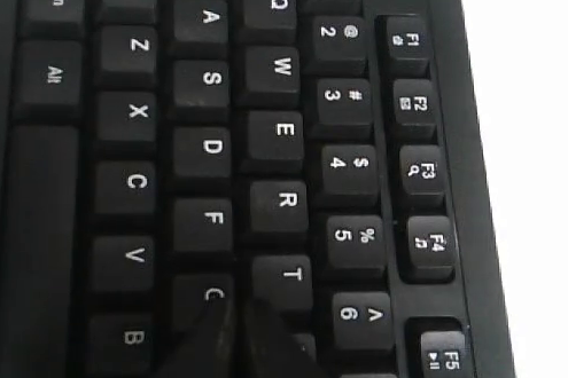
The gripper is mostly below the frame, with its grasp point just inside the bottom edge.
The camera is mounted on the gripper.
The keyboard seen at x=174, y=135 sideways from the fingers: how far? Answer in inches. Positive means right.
-0.6
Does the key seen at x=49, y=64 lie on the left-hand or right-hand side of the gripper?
left
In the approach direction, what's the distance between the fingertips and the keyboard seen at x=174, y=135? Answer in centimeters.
4.2
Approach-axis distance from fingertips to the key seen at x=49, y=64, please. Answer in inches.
2.0
